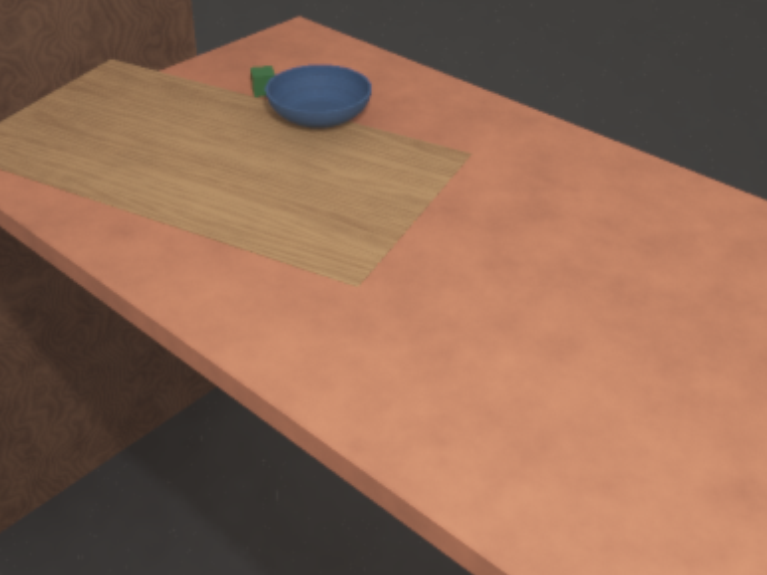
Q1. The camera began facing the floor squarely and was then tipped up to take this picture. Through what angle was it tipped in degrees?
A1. 51

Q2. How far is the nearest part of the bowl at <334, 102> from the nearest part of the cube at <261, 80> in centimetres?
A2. 2.1

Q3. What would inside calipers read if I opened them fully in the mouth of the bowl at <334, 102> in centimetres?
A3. 11.6

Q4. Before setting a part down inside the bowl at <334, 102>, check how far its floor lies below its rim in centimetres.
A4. 3.4

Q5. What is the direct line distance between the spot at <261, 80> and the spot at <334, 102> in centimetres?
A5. 9.5

